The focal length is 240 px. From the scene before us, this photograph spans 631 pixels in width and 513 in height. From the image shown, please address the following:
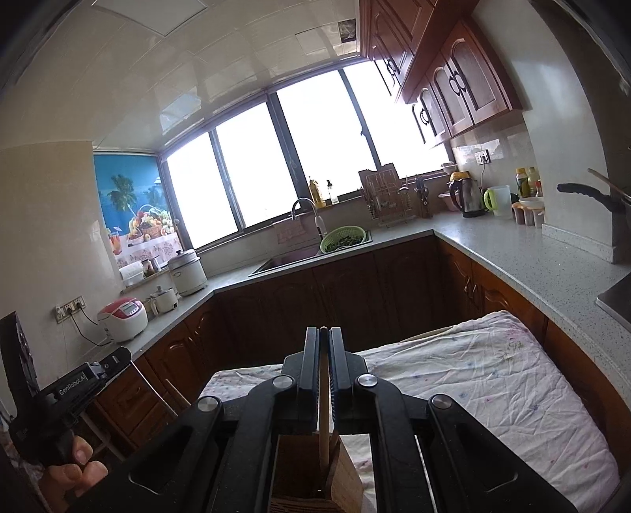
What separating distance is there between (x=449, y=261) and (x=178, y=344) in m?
1.452

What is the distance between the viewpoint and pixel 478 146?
120.3cm

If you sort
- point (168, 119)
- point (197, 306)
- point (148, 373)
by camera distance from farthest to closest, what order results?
point (168, 119) > point (197, 306) > point (148, 373)

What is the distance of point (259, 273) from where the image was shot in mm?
1508

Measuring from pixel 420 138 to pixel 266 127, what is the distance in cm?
131.2

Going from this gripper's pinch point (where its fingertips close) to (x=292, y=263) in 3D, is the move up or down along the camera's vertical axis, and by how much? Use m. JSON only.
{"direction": "up", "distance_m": 0.079}

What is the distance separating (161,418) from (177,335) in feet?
1.551

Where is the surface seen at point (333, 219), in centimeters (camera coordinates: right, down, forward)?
(9.8, -37.7, 177.7)

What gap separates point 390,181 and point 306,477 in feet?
5.445

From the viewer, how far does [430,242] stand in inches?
47.15

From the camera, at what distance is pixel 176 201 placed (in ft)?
7.037

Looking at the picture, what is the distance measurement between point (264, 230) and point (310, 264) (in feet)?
2.522

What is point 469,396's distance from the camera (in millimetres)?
300

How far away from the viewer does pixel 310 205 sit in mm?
1851

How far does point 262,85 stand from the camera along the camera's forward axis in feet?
5.394

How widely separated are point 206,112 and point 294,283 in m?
1.829

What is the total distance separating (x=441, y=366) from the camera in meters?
0.393

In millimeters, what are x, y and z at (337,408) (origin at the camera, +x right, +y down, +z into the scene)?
(5, 44, 69)

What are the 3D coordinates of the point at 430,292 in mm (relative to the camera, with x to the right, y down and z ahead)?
(618, 120, 1276)

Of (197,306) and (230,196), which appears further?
(230,196)

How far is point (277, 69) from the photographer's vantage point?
1.444 meters

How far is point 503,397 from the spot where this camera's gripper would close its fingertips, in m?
0.352

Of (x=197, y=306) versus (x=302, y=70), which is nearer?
(x=197, y=306)

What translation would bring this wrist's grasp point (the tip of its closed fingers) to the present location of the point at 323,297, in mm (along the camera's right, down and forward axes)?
(13, 118, 1273)

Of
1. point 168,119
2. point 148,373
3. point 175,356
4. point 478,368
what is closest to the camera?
point 478,368

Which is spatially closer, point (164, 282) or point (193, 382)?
point (193, 382)

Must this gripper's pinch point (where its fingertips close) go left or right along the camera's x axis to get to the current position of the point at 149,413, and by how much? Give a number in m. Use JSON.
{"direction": "left", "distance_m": 0.793}
